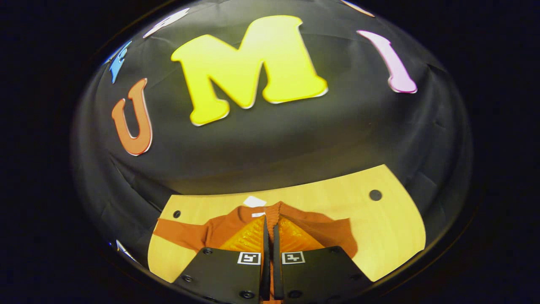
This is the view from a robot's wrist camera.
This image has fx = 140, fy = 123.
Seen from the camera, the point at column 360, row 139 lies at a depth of 0.379 m.
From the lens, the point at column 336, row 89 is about 0.281 m away.
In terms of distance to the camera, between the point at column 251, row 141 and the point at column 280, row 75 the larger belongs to the point at column 251, row 141.
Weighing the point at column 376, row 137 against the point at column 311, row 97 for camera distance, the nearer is the point at column 311, row 97.
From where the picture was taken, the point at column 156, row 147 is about 0.362 m away.
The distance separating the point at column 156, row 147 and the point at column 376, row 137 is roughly 0.800 m.
